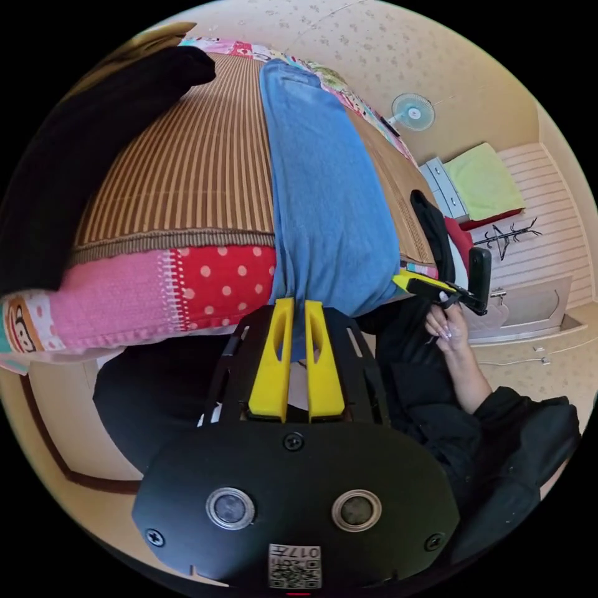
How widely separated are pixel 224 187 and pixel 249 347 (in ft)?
0.485

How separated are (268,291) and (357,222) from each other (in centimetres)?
16.2

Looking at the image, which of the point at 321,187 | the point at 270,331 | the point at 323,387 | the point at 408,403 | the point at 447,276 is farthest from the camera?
the point at 447,276

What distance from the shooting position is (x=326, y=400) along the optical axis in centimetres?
6.4

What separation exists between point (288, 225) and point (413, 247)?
404mm

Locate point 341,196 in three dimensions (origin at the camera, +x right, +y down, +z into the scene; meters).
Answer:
(0.057, -0.152, 0.214)

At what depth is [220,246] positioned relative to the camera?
0.129 m

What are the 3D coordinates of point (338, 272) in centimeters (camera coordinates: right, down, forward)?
(4.3, -3.7, 19.5)

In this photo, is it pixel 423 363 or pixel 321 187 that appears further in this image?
pixel 423 363

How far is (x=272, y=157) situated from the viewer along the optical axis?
16.7cm

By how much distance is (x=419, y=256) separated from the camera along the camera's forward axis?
41.2 centimetres

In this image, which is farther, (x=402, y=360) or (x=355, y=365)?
(x=402, y=360)

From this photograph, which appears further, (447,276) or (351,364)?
(447,276)

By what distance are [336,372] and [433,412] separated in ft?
1.400

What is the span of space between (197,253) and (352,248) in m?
0.171

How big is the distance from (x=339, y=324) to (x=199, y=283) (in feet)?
0.353

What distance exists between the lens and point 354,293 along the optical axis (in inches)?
8.18

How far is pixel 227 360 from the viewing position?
0.077 meters

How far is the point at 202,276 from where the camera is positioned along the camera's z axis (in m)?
0.122

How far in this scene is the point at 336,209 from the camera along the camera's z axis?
0.202 metres

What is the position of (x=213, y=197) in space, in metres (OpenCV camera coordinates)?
(-0.078, -0.096, 0.127)

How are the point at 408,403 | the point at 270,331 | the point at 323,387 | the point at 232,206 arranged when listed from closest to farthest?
the point at 323,387 → the point at 270,331 → the point at 232,206 → the point at 408,403

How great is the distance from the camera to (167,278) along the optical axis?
10.7 cm
